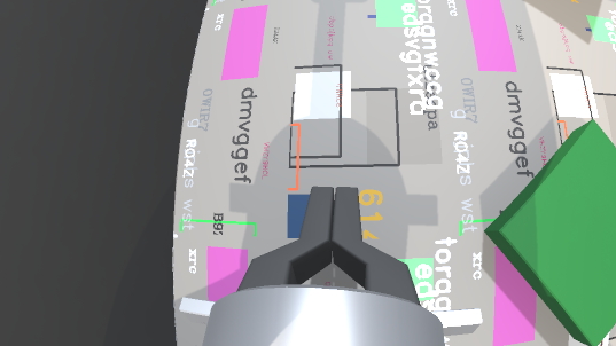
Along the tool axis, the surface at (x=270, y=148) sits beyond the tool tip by 4 centimetres.
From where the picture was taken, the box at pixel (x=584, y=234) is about 13 centimetres away.
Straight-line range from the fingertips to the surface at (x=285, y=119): 6 centimetres.
